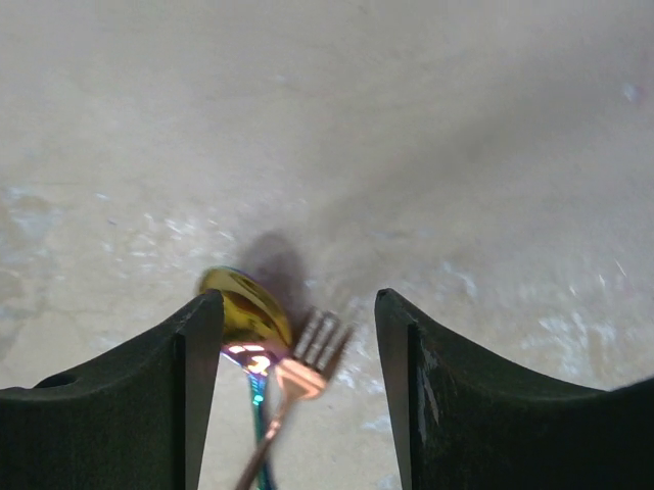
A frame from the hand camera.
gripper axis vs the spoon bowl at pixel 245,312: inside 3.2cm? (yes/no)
no

